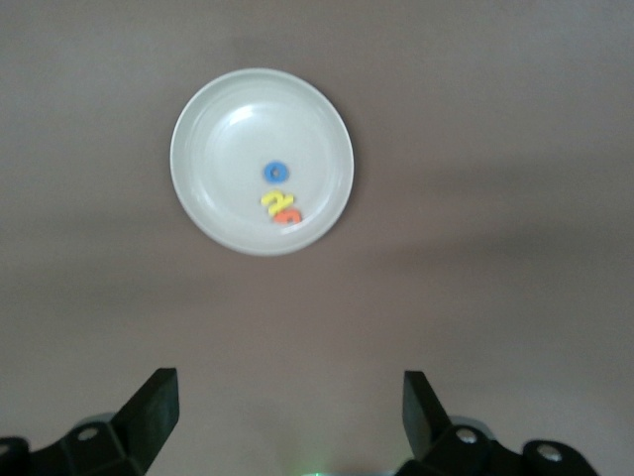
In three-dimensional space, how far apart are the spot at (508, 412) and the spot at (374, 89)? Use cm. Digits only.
47.4

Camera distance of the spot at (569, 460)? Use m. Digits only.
0.092

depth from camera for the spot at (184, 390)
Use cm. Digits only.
54.2

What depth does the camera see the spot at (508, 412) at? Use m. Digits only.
0.539

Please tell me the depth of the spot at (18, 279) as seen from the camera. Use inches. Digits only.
19.4

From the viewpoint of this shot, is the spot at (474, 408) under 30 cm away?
no

